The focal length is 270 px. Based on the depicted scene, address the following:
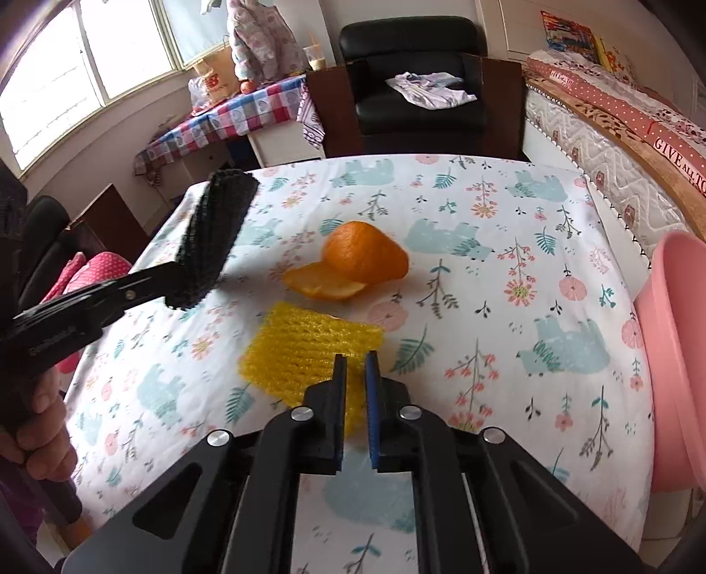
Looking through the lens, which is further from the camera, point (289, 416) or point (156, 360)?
point (156, 360)

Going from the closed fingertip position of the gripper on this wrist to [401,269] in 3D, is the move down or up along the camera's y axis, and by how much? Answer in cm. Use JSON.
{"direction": "up", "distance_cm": 5.0}

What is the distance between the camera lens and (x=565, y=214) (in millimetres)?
178

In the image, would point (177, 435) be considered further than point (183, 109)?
No

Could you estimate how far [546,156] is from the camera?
0.75 meters

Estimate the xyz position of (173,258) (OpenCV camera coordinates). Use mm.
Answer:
(-208, -38, 261)

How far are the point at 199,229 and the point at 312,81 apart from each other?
113.4cm

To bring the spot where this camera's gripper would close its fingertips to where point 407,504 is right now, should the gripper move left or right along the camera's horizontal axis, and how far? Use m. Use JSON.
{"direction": "right", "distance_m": 0.023}

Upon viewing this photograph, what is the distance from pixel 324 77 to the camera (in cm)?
86.6

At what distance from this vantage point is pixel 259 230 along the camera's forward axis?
24.6 cm

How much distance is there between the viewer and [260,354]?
5.50 inches

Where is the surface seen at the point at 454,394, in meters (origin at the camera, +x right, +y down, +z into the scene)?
(0.050, 0.052, 0.123)

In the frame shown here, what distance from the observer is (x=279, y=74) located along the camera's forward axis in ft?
3.99

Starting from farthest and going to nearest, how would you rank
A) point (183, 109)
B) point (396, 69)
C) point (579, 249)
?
point (183, 109) → point (396, 69) → point (579, 249)

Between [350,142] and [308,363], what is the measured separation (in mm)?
1205

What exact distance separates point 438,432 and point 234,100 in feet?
5.02

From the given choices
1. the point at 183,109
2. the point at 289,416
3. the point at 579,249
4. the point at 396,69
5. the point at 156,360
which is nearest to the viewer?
the point at 289,416

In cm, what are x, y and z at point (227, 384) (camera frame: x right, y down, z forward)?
(-8.1, 5.9, 15.2)

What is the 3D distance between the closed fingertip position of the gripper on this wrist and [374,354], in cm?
1.6

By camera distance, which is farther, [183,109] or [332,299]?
[183,109]

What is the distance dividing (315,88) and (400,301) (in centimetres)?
115.8

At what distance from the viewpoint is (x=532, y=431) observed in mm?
99

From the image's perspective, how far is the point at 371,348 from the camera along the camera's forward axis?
0.13 metres

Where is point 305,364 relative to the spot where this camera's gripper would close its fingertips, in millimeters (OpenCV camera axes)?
(-26, 1, 4)

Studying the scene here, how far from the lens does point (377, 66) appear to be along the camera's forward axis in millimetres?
1096

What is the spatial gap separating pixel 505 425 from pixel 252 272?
206mm

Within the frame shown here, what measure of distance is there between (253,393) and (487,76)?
1.22m
